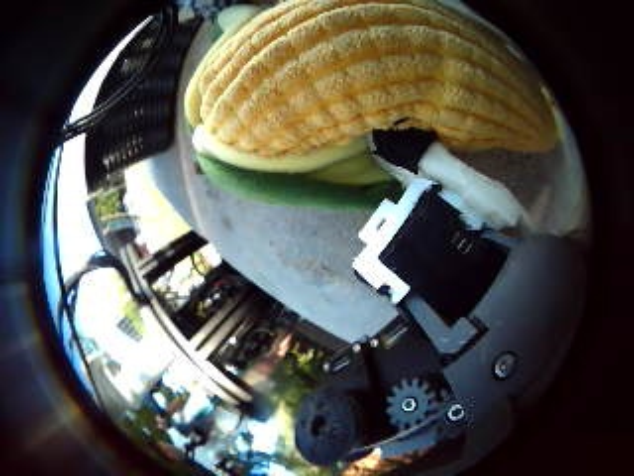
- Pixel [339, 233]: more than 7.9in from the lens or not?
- No
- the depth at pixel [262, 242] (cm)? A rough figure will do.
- About 16cm
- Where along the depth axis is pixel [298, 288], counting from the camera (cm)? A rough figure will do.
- About 17cm
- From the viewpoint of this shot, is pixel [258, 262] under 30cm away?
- Yes
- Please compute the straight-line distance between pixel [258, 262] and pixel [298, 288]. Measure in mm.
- About 61mm
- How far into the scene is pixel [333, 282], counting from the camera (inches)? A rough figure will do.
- About 6in
